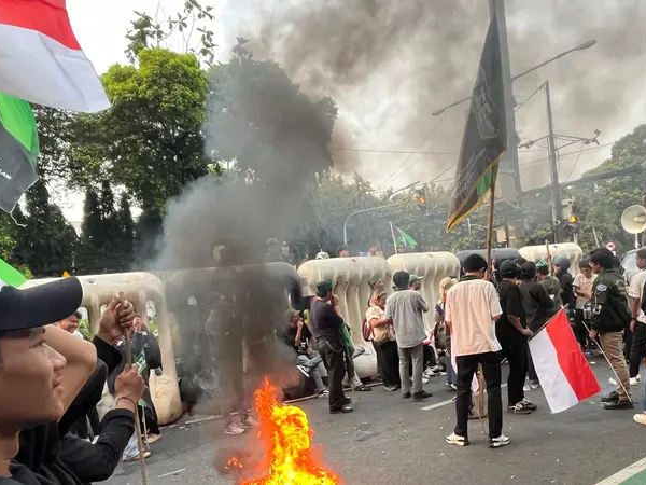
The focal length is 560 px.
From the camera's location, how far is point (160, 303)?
796 centimetres

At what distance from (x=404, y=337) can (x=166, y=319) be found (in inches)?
134

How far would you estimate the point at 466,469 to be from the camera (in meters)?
4.83

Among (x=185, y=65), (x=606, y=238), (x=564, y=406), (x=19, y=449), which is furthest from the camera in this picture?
(x=606, y=238)

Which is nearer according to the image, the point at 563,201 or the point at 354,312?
the point at 354,312

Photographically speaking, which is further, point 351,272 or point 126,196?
point 126,196

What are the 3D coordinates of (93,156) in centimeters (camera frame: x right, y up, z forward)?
(-664, 248, 1659)

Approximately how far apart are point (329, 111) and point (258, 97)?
1.05m

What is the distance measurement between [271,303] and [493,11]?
4373 mm

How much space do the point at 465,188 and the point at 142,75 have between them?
11.1 metres

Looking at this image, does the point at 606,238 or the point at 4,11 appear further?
the point at 606,238

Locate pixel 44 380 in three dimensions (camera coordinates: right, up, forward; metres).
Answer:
(-0.60, -0.30, 1.25)

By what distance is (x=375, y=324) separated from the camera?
864 cm

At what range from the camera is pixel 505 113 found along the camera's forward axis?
5440 millimetres

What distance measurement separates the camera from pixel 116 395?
213cm

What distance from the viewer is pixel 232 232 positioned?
6287 millimetres

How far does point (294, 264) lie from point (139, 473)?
4459 millimetres

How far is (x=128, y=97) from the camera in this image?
47.7ft

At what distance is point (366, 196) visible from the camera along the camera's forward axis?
20.1m

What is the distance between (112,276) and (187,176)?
6508 millimetres

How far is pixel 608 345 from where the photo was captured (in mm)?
6276

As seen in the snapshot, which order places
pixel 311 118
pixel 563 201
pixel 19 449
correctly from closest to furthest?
pixel 19 449, pixel 311 118, pixel 563 201

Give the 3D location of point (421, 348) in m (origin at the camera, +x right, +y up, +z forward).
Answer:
(1.39, -1.50, 7.80)
